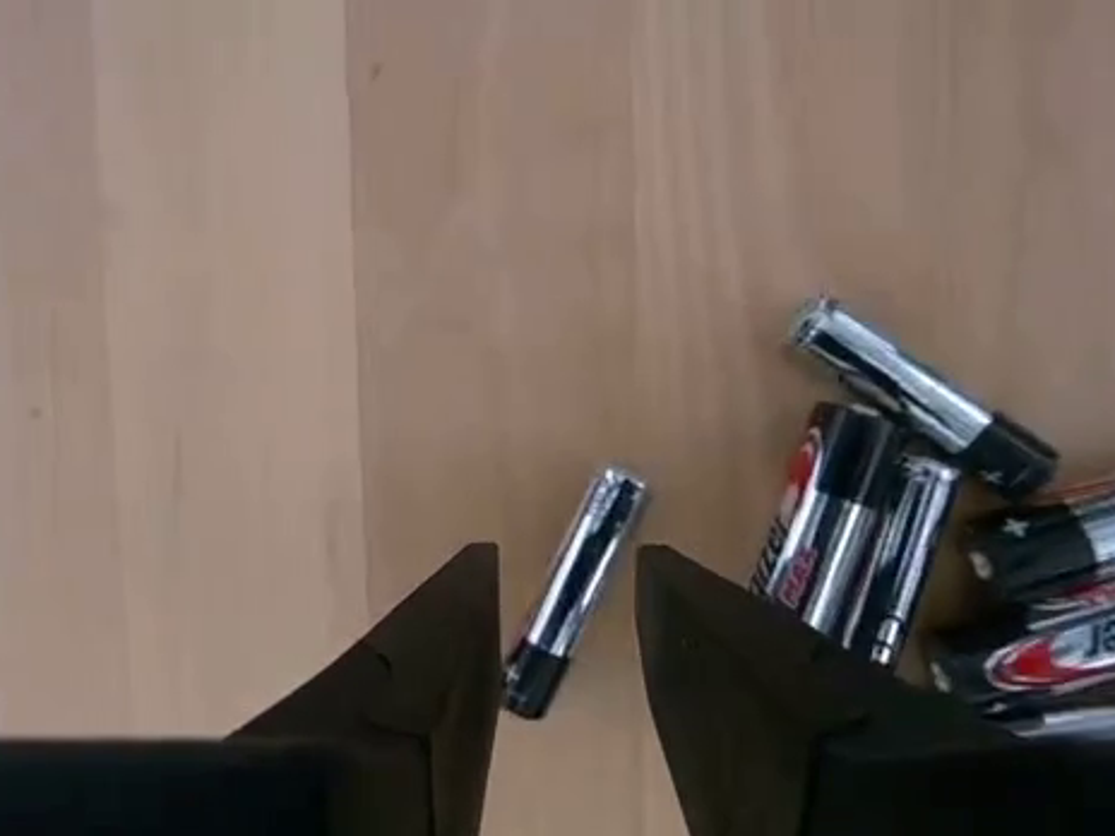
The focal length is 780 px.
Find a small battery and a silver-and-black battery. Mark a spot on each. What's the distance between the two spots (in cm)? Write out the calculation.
Small battery: pixel (996, 448), depth ≈ 11.3 cm
Silver-and-black battery: pixel (926, 484), depth ≈ 11.5 cm
Difference in the image plane ≈ 1.1 cm
Depth difference = 11.5 − 11.3 = 0.2 cm
Distance = √(difference in the image plane² + depth difference²) = √(1.1² + 0.2²) = 1.1 cm
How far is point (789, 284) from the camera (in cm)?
12.3
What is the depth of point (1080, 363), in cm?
11.7
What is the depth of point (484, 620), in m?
0.081
